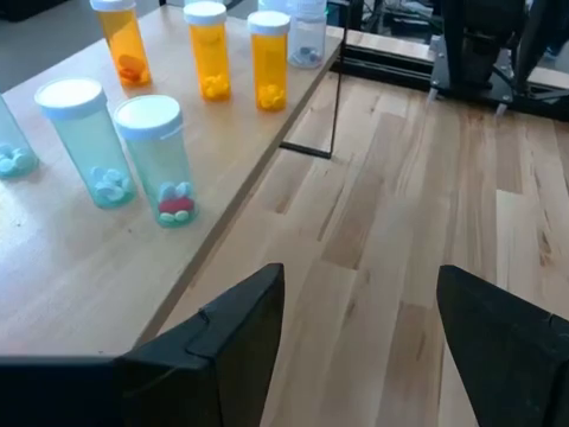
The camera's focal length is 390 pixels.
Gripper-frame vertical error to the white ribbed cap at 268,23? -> Up by 0.087 metres
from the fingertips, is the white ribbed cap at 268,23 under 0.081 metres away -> No
